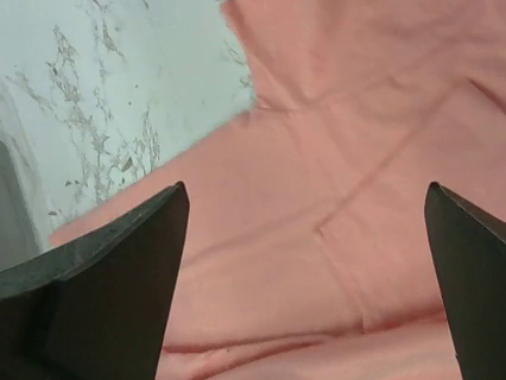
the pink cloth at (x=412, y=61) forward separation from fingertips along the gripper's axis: 16.7 centimetres.
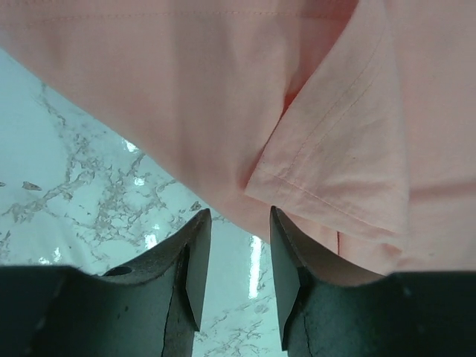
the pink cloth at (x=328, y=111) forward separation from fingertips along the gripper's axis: 3.9 centimetres.
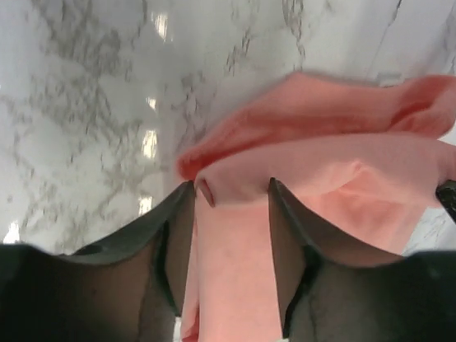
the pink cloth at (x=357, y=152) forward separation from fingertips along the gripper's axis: 2.4 centimetres.
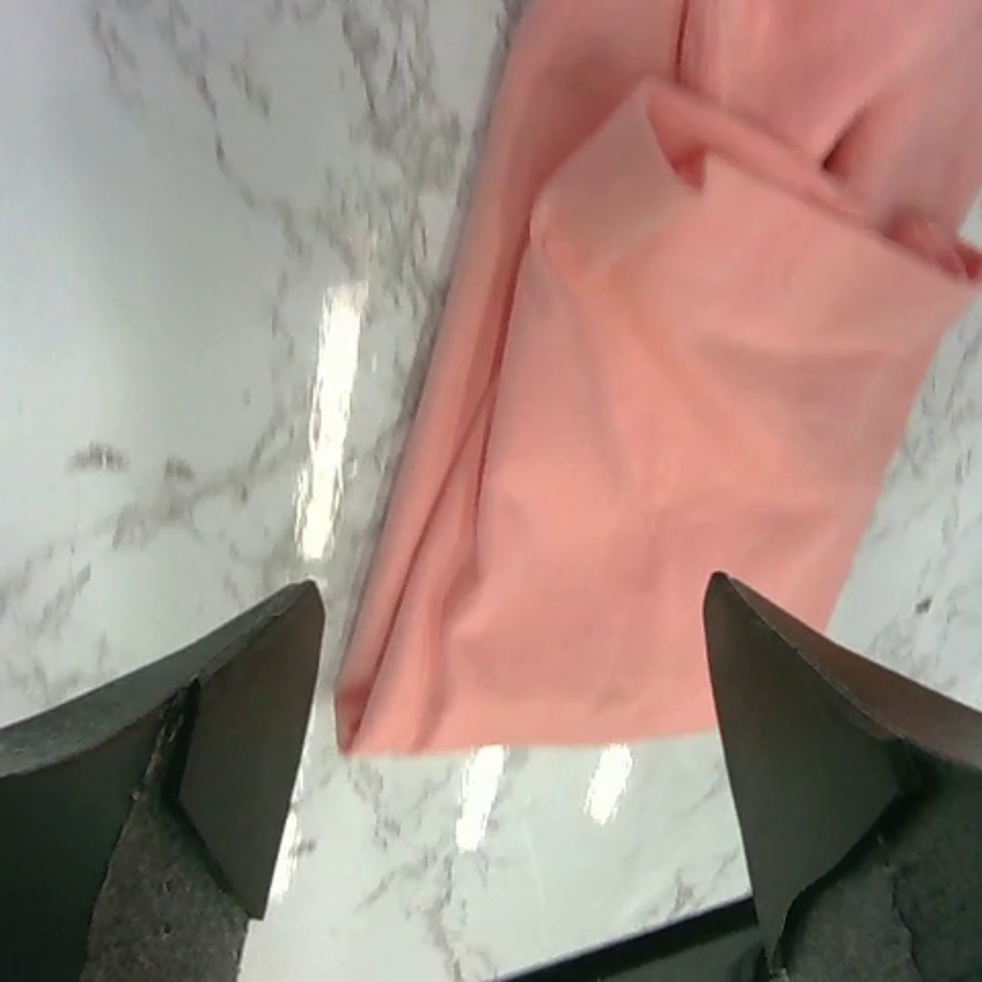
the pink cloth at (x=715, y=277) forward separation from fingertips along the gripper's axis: 11.8 centimetres.
